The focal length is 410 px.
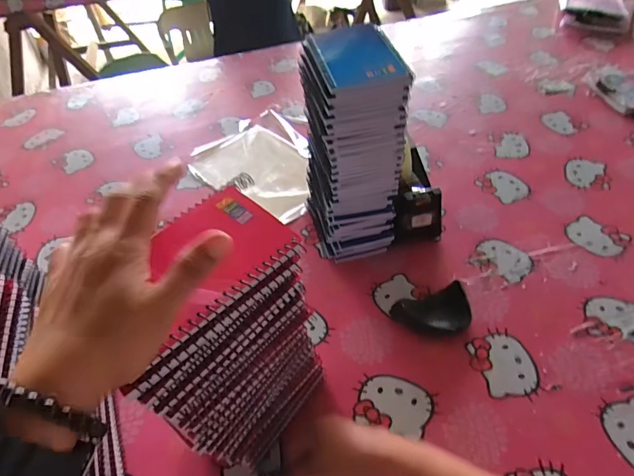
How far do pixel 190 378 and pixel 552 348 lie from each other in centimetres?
45.1

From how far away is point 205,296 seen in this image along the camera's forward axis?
249 millimetres

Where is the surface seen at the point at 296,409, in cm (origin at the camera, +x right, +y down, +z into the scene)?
(-2.2, 19.2, 45.7)

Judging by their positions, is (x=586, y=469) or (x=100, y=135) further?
(x=100, y=135)

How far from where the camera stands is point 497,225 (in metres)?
0.649

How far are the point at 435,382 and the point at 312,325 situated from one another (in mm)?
168

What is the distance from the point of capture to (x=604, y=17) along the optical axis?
111.8cm

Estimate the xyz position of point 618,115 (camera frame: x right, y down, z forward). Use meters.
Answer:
(0.611, -0.248, 0.829)

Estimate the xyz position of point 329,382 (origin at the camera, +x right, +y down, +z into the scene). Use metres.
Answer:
(0.015, 0.175, 0.494)

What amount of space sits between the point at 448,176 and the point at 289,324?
1.659 feet

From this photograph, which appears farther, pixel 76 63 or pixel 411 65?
pixel 76 63

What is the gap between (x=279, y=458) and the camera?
1.453ft

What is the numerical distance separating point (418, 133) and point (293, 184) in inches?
11.18

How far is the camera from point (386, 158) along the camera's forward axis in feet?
1.610

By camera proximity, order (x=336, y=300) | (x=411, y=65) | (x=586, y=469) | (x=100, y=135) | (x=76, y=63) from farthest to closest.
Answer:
(x=76, y=63)
(x=411, y=65)
(x=100, y=135)
(x=336, y=300)
(x=586, y=469)

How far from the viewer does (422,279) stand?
1.945 feet

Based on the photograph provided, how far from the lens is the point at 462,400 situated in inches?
18.72

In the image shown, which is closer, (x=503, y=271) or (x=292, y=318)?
(x=292, y=318)

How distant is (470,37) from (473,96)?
1.030 feet

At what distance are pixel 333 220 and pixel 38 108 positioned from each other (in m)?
0.866

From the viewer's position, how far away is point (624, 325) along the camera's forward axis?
52.8 cm

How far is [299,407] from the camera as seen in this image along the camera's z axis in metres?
0.463

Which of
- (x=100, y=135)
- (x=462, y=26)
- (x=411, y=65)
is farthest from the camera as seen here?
(x=462, y=26)
